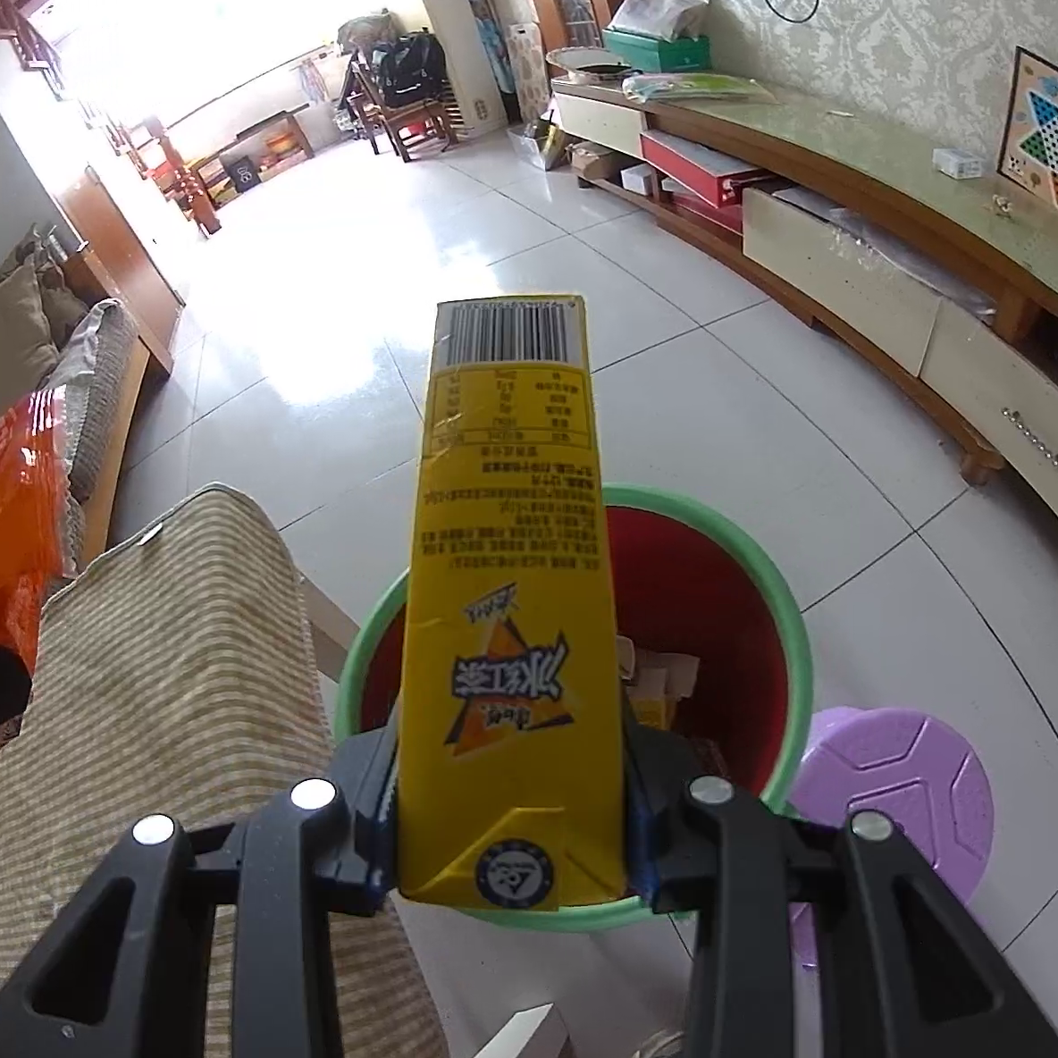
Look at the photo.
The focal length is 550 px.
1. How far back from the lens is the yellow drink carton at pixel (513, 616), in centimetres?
Around 9.3 centimetres.
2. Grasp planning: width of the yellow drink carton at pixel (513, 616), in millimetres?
Around 37 millimetres.
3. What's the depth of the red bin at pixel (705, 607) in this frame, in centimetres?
Around 32.8 centimetres.
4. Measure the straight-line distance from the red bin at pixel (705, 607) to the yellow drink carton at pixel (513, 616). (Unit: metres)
Around 0.265 metres.
